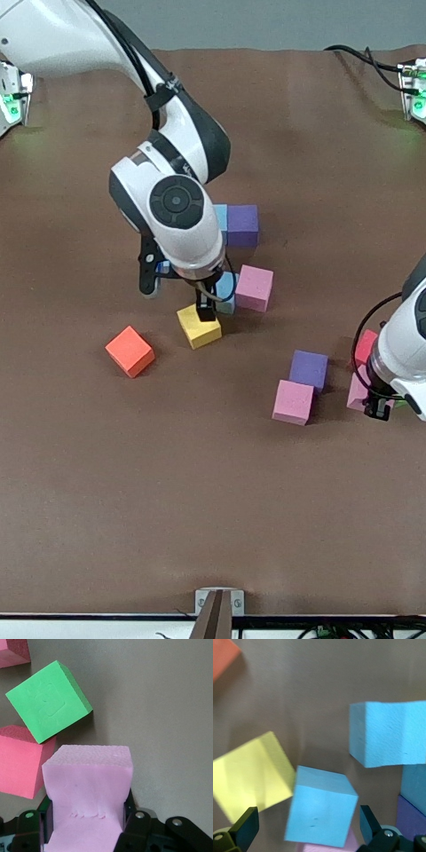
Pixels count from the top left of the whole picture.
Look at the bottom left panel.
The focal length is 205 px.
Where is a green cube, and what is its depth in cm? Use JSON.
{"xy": [49, 702], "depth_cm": 20.0}
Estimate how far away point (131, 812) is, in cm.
12.1
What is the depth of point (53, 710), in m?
0.20
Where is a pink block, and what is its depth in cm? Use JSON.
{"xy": [88, 783], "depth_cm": 13.2}
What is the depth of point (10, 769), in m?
0.21
